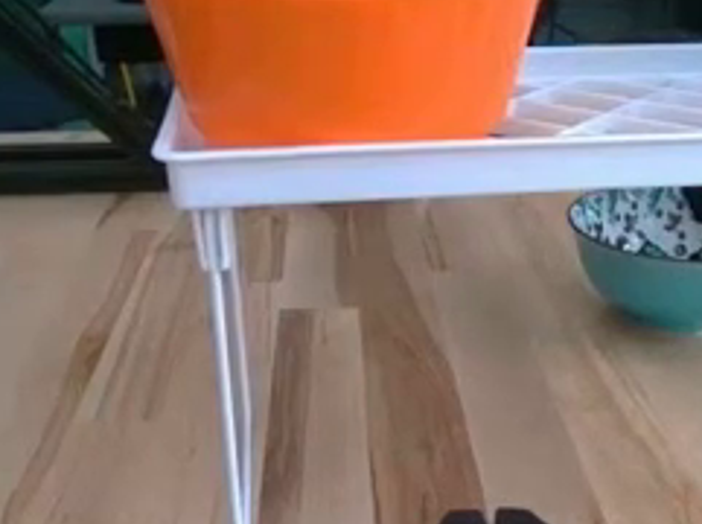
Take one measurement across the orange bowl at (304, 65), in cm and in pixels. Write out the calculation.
Actual span ≈ 10.4 cm
Edge pixels: (167, 59), (519, 59)
Span in pixels = 519 - 167 = 352 px
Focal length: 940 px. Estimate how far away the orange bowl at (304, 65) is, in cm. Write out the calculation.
Distance = focal length · actual span / span in pixels = 940 · 10.4 / 352 = 27.8 cm
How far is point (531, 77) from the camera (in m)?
0.38
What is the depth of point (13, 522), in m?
0.36
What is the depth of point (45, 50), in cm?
68.2
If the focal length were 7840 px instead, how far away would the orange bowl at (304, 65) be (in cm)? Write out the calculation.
Distance = focal length · actual span / span in pixels = 7840 · 10.4 / 352 = 231.6 cm
